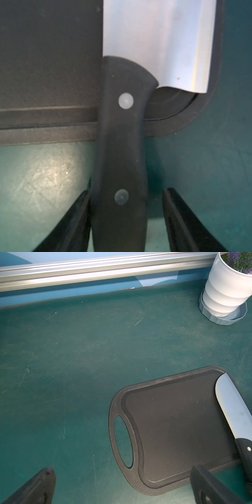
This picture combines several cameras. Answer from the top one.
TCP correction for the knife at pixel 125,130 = Left by 0 inches, up by 2 inches
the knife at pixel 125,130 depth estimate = 3 inches
